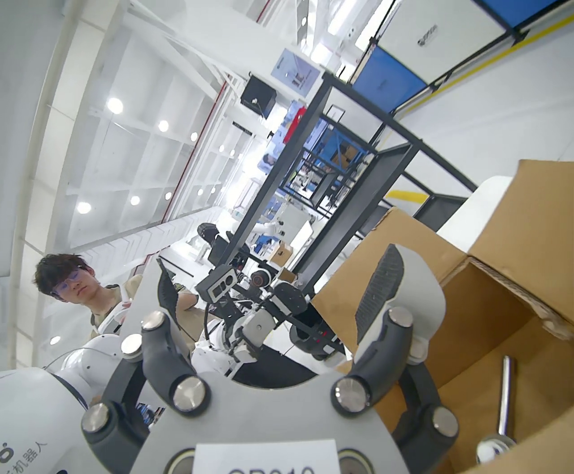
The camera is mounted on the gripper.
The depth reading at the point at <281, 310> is 34.8 centimeters.
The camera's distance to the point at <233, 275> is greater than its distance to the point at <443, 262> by 9.3 centimeters.
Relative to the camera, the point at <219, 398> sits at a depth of 6.1 centimeters.
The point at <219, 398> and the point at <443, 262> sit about 33.3 centimeters from each other.
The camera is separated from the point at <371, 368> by 6.2 centimeters.
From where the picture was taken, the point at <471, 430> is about 26.8 centimeters away.
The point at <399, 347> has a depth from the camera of 6.5 centimeters.
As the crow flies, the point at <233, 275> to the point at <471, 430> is 41.5 centimeters.
